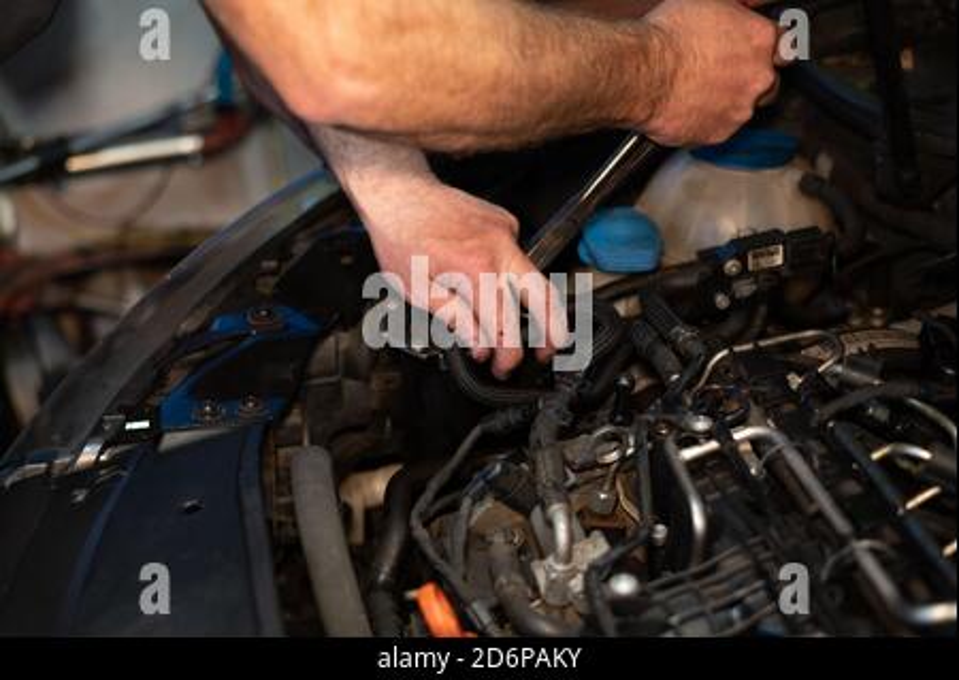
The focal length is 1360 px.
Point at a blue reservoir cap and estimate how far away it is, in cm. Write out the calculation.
Location: (753, 150)
Opposite edges: (693, 156), (798, 146)
Apparent size = √((798 − 693)² + (156 − 146)²) = 105 px
Actual size ≈ 8.6 cm
Distance from the camera = focal length × actual size ÷ apparent size = 1360 × 8.6 ÷ 105 = 111.4 cm
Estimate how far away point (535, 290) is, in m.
0.981
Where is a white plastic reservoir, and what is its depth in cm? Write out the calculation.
Location: (729, 195)
Opposite edges: (646, 214), (808, 171)
Apparent size = √((808 − 646)² + (214 − 171)²) = 168 px
Actual size ≈ 13.8 cm
Distance from the camera = focal length × actual size ÷ apparent size = 1360 × 13.8 ÷ 168 = 111.7 cm
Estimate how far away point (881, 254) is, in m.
1.125
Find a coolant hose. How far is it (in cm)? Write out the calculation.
Location: (327, 544)
Opposite edges: (303, 448), (348, 636)
Apparent size = √((348 − 303)² + (636 − 448)²) = 193 px
Actual size ≈ 12.5 cm
Distance from the camera = focal length × actual size ÷ apparent size = 1360 × 12.5 ÷ 193 = 88.1 cm
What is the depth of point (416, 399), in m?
1.058
